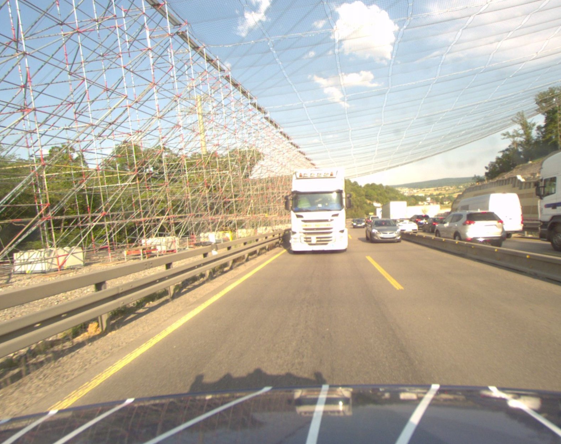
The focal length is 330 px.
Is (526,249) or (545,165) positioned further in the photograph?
(526,249)

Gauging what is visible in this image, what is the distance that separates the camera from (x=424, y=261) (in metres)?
10.7

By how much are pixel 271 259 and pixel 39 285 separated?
7.75 metres

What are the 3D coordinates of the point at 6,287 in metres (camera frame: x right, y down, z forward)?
(-8.83, 2.18, 12.19)

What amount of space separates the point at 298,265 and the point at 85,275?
8.29 metres

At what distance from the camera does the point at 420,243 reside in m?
16.4

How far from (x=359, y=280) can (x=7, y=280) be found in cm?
1388

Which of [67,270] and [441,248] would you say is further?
[67,270]

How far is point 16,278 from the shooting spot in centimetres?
1477

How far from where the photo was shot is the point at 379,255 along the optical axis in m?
13.5

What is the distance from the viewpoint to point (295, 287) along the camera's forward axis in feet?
25.8

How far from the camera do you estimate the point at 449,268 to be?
30.3ft

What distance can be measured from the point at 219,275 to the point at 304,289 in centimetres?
355

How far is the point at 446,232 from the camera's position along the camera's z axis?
14.5 meters

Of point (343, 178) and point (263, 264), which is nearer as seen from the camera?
point (263, 264)

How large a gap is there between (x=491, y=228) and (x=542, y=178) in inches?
119

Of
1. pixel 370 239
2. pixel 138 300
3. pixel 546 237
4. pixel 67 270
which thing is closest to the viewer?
pixel 138 300

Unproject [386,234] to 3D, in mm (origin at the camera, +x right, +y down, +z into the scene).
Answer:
(6565, 751, 18871)

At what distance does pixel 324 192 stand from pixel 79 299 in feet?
33.4

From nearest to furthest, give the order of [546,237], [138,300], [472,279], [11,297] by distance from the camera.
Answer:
[138,300] < [472,279] < [11,297] < [546,237]

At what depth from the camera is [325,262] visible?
12.1 m

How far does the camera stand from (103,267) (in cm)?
1565

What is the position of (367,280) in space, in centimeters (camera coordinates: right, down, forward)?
(233, 152, 820)
